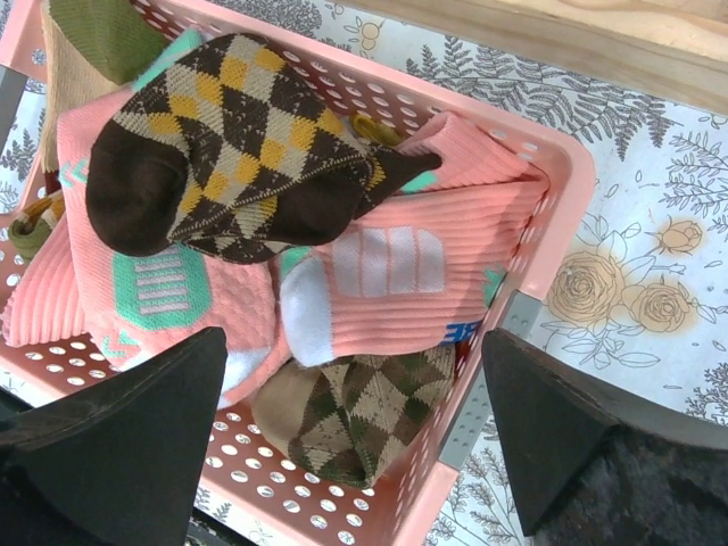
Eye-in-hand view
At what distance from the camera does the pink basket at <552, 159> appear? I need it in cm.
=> ~21.0 cm.
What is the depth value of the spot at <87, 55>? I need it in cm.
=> ~24.5 cm.
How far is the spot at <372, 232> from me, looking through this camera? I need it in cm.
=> ~24.2 cm.
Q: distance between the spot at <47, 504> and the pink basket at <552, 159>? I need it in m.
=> ~0.206 m.
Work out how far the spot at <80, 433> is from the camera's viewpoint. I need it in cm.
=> ~7.1 cm.
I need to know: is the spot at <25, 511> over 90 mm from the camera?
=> No.
